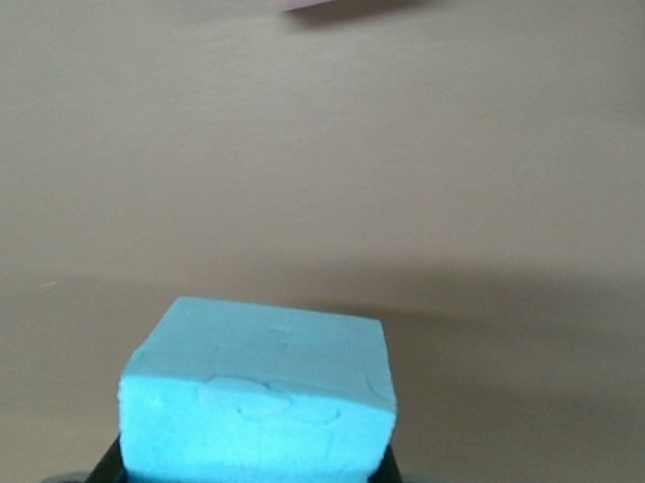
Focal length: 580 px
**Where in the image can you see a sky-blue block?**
(257, 390)

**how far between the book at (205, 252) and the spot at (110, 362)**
This photo doesn't show any book.

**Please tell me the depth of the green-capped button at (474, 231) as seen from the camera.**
I can't answer that: there isn't a green-capped button in the photo.

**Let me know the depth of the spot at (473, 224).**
The depth is 27.4 centimetres.

